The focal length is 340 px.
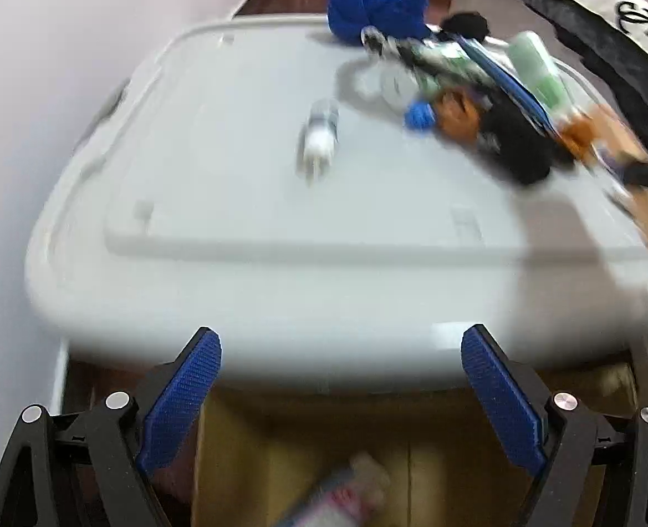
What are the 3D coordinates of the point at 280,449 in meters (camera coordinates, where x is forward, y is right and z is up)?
(0.439, -0.065, -0.268)

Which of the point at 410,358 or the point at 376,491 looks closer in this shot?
the point at 410,358

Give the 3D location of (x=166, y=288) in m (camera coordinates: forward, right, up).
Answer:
(0.187, -0.093, -0.016)

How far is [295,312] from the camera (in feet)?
0.597

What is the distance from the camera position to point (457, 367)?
0.572 ft

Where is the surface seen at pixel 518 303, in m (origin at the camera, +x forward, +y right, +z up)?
(0.187, 0.120, -0.026)

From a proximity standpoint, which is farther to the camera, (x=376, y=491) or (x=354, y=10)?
(x=376, y=491)

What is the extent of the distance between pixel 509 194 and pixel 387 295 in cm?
13.8

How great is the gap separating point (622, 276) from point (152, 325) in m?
0.338

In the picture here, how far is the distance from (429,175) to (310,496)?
42.8 centimetres

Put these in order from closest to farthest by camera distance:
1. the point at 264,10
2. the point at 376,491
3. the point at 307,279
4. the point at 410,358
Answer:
the point at 410,358, the point at 307,279, the point at 376,491, the point at 264,10

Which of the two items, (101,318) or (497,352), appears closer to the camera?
(497,352)

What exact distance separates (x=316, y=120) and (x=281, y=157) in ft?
0.129

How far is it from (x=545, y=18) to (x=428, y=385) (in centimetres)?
88.5

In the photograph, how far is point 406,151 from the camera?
25.4 centimetres

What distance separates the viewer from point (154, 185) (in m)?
0.229

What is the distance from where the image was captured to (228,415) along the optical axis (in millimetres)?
251

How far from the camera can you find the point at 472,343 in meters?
0.098

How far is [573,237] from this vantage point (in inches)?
8.51

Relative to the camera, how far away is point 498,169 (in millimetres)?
250

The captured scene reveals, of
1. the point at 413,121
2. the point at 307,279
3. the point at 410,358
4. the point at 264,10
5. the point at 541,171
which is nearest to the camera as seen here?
the point at 410,358

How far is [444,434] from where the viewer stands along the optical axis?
17.55 inches

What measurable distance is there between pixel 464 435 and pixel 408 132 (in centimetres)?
43.8
